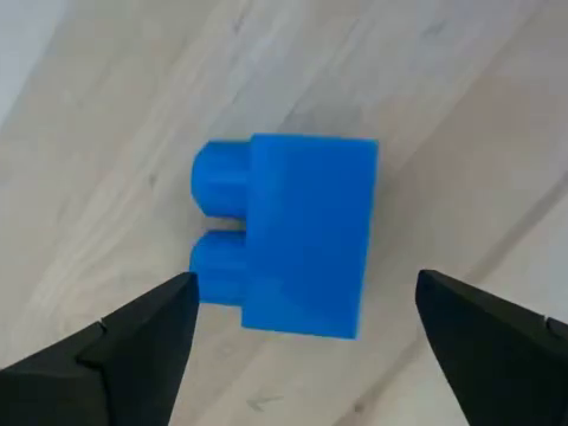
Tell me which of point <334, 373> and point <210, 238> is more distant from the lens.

point <334, 373>

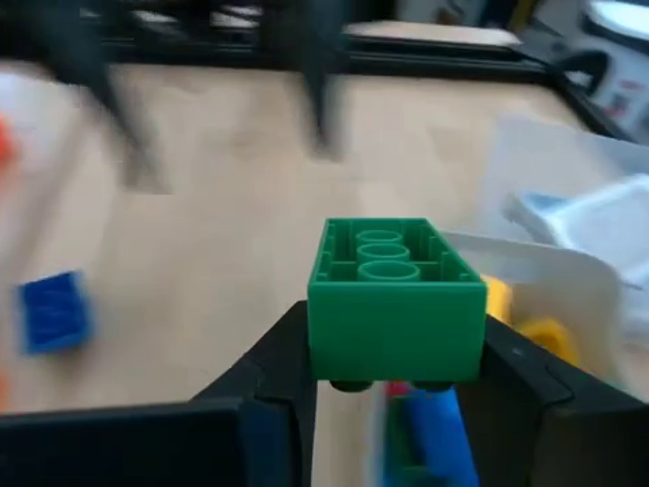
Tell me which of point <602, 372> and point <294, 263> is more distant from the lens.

point <294, 263>

